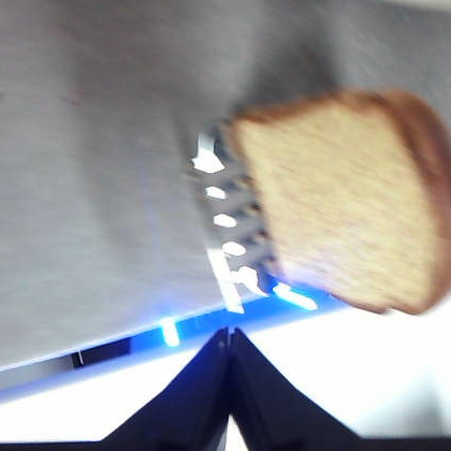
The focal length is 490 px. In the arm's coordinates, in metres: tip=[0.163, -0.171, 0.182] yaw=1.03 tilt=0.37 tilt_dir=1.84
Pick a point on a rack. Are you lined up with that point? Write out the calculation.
Rack: pixel (226, 218)
Spot straight below the gripper: (155, 263)
Error right in the picture ≈ 0.046 m
Error up in the picture ≈ 0.028 m
Picture right, in the arm's axes = (cos(yaw), sin(yaw)) = (cos(1.03), sin(1.03)) = (0.515, 0.857)
Picture up, in the arm's axes = (-sin(yaw), cos(yaw)) = (-0.857, 0.515)
Move = error right · picture right + error up · picture up = 0.046 · (0.515, 0.857) + 0.028 · (-0.857, 0.515) = (0.000, 0.054) m
Goal = tip + move = (0.163, -0.171) + (0.000, 0.054) = (0.163, -0.117) m
Length of the move = √(0.000² + 0.054²) = 0.054 m
Lined up (within 0.02 m)? 0.054 ≥ 0.02, so no
